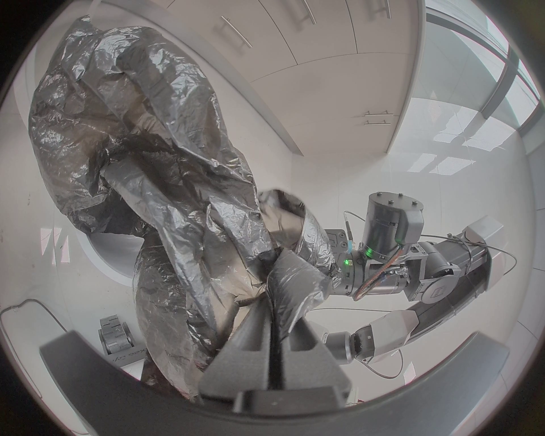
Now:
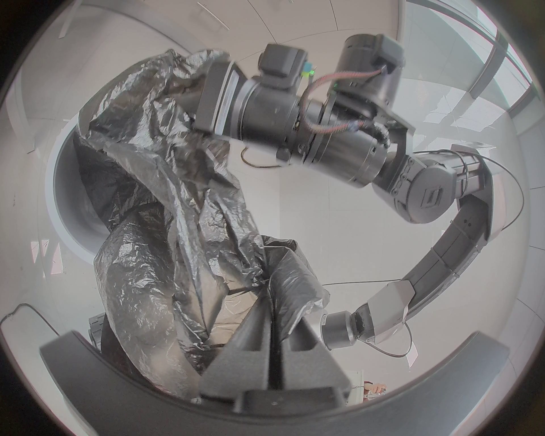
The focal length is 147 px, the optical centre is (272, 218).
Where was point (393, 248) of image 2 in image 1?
hidden
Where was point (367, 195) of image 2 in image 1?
hidden
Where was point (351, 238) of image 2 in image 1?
hidden
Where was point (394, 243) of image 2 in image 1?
hidden
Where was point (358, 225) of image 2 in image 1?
hidden
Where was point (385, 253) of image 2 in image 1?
hidden
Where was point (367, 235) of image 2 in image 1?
hidden
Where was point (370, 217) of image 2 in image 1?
hidden
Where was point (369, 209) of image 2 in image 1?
hidden
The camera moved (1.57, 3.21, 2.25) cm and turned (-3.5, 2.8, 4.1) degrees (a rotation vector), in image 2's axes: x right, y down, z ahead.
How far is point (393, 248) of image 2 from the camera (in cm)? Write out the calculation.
Same point in image 1: hidden, so can't triangulate
Depth ≈ 82.6 cm
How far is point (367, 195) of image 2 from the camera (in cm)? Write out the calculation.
Same point in image 1: hidden, so can't triangulate
Depth ≈ 90.6 cm
